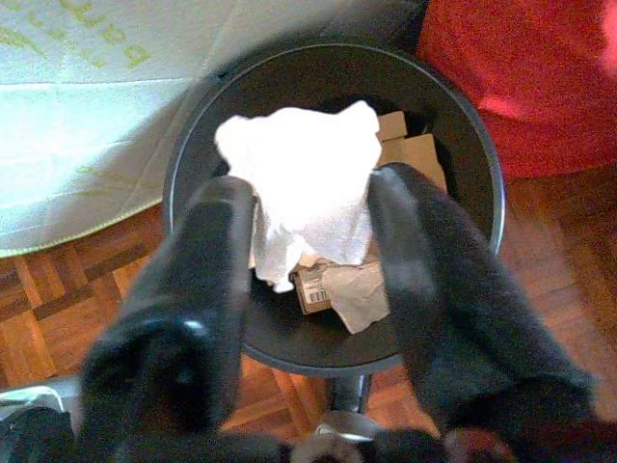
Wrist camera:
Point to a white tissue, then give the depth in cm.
(304, 160), 9.6 centimeters
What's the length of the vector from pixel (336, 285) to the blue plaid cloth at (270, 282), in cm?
Not visible.
